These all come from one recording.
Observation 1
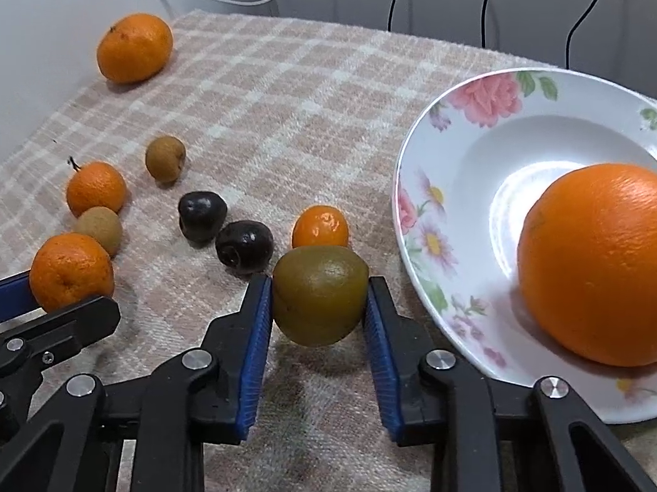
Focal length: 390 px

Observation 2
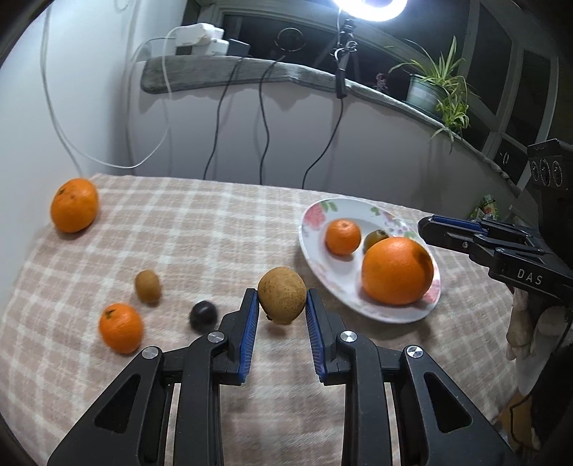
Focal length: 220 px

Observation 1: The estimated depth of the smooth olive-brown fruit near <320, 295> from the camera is 11 centimeters.
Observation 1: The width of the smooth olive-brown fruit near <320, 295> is 3 centimeters.
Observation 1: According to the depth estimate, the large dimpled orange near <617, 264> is 8 centimeters from the camera.
